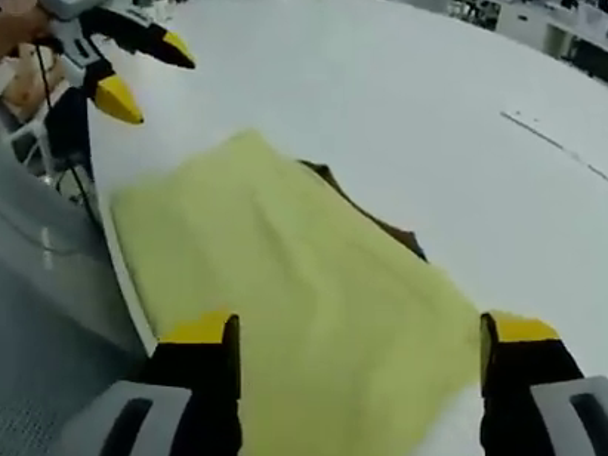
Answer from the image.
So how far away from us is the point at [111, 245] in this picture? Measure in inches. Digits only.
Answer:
11.4
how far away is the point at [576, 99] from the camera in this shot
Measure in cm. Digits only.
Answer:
45.9
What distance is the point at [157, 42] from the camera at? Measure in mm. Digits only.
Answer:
253
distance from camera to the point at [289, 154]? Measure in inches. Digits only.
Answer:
14.3
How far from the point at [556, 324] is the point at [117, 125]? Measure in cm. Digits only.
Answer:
64.2
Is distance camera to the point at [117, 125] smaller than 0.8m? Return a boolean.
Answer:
true
